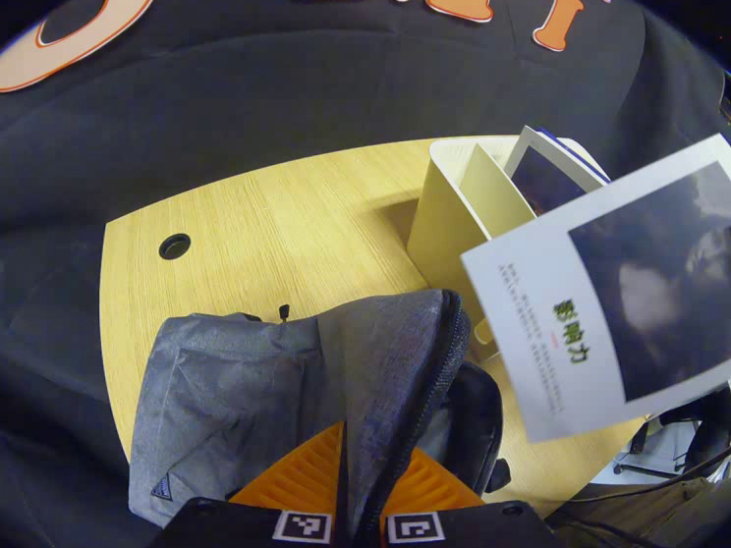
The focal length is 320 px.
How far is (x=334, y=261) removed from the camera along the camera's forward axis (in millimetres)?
468

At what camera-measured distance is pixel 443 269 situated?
40.2cm

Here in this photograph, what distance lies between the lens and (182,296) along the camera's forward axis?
1.346 feet

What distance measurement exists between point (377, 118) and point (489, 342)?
1.695 feet

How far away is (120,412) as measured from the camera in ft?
0.96

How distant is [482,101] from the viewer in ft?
1.89

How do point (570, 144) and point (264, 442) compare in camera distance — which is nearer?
point (264, 442)

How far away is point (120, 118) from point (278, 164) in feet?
1.13

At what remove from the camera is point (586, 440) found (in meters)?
0.33

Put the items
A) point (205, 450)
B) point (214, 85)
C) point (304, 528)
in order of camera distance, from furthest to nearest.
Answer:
point (214, 85) → point (205, 450) → point (304, 528)

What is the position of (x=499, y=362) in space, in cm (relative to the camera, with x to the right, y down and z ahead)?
(18.7, 13.6, 39.1)

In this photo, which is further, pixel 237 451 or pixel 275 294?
pixel 275 294

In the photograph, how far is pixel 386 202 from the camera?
0.56m

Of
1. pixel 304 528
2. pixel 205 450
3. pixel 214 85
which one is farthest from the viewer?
pixel 214 85

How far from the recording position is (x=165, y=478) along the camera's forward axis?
20.8 cm

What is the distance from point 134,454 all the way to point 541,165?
0.61 m

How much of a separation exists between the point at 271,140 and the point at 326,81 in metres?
0.17

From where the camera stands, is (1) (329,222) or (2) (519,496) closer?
(2) (519,496)

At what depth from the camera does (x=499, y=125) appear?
0.68m

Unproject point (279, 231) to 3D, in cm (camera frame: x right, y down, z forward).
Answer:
(-14.0, -8.1, 49.7)

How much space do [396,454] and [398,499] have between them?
2.0 centimetres

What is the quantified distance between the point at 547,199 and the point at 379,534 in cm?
40.0

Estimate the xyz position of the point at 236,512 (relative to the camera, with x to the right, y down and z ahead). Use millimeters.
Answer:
(-34, 72, 55)
